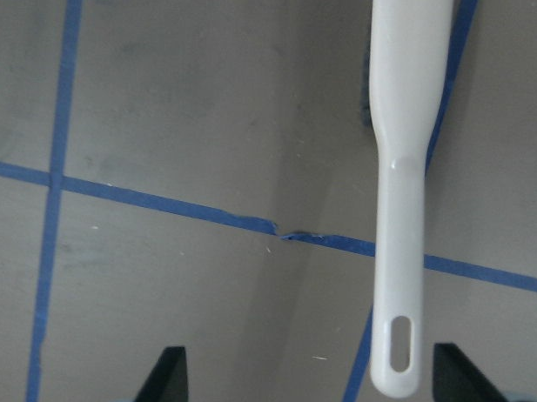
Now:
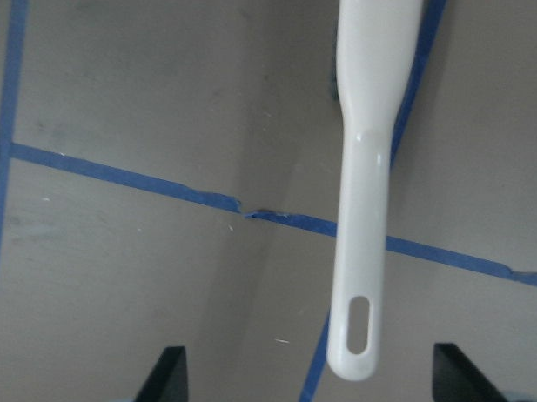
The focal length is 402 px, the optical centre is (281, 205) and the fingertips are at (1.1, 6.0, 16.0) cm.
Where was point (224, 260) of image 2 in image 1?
[263, 281]
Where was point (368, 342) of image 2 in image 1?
[411, 360]
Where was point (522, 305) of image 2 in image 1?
out of view
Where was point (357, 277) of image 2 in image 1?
[398, 298]
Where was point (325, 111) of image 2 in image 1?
[357, 137]
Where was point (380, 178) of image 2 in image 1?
[416, 203]
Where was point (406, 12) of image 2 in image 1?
[435, 45]
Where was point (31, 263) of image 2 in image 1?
[81, 287]
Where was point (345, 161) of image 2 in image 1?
[382, 187]
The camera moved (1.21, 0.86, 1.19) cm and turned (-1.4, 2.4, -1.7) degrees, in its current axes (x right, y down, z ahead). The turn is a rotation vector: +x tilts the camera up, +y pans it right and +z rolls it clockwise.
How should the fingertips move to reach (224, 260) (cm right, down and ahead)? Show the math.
Match in image 1: (263, 281)
Lens distortion: small
Corrected for the turn = (263, 281) rotated by (1.4, -2.4, 1.7) degrees = (244, 270)
Parallax in x = 244 - 224 = 20 px
Pixels from centre = 244 - 281 = -37 px
Depth = (focal length * move right - pixels from centre * move ahead) / parallax = (402 * 1.21 - (-37) * 1.19) / 20 = (486.42 - (-44.03)) / 20 = 530.45 / 20 = 26.5 cm
Right of the camera = (x - centre x) * depth / focal length = (224 - 281) * 26.5 / 402 = -3.8 cm
Down from the camera = (y - centre y) * depth / focal length = (260 - 205) * 26.5 / 402 = 3.6 cm
From the fingertips = (right, down, depth) - fingertips = (-3.8, 3.6, 26.5) - (1.1, 6.0, 16.0) = (-4.9, -2.4, 10.5) cm
Between the fingers? no
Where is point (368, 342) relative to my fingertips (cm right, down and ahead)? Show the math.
Match in image 1: (411, 360)
Lens distortion: small
Corrected for the turn = (411, 360) rotated by (1.4, -2.4, 1.7) degrees = (387, 350)
Parallax in x = 387 - 368 = 19 px
Pixels from centre = 387 - 281 = 106 px
Depth = (focal length * move right - pixels from centre * move ahead) / parallax = (402 * 1.21 - 106 * 1.19) / 19 = (486.42 - 126.14) / 19 = 360.28 / 19 = 19.0 cm
Right of the camera = (x - centre x) * depth / focal length = (368 - 281) * 19.0 / 402 = 4.1 cm
Down from the camera = (y - centre y) * depth / focal length = (342 - 205) * 19.0 / 402 = 6.5 cm
From the fingertips = (right, down, depth) - fingertips = (4.1, 6.5, 19.0) - (1.1, 6.0, 16.0) = (3.0, 0.5, 3.0) cm
Between the fingers? no
